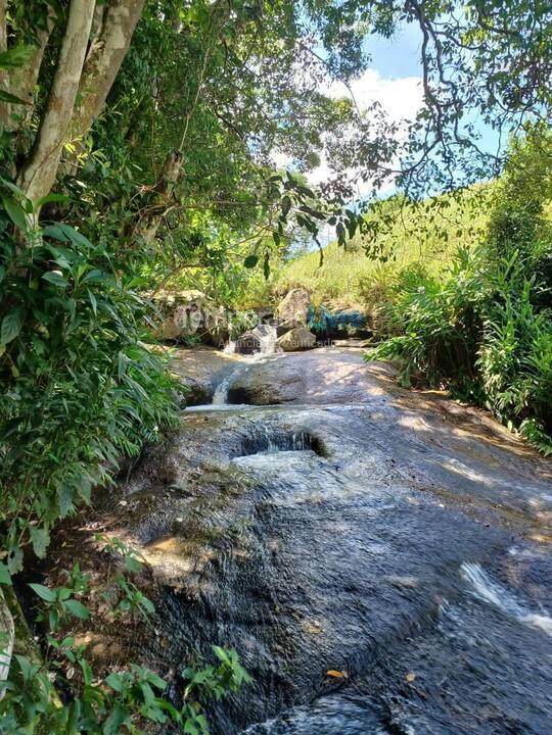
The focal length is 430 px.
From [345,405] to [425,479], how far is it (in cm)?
182

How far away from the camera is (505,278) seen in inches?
239

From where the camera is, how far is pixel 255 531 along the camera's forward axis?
9.29ft

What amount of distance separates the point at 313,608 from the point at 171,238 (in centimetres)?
225

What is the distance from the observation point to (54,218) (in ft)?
7.13

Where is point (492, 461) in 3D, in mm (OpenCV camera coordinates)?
(2161, 945, 4344)

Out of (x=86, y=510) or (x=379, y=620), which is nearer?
(x=379, y=620)

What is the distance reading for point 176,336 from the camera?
878 cm

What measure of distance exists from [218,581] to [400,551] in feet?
3.71

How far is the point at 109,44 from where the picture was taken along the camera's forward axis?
7.63 feet

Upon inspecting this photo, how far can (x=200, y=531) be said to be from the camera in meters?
2.82

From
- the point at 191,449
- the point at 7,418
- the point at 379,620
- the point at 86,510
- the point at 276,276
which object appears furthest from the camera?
the point at 276,276

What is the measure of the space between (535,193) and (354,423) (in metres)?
4.57

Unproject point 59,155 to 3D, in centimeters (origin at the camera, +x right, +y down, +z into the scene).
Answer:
(-85, -83, 170)

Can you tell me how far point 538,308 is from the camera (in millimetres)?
6027

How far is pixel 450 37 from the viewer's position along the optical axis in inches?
173

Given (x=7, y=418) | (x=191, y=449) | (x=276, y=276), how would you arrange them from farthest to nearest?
(x=276, y=276) > (x=191, y=449) > (x=7, y=418)

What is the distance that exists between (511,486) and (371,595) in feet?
7.44

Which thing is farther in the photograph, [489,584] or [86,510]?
[86,510]

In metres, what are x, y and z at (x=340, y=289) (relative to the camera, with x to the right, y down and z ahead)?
(1.72, -2.08, 11.53)

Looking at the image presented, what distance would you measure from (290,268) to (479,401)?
9198 millimetres

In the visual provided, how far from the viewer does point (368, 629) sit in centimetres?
211
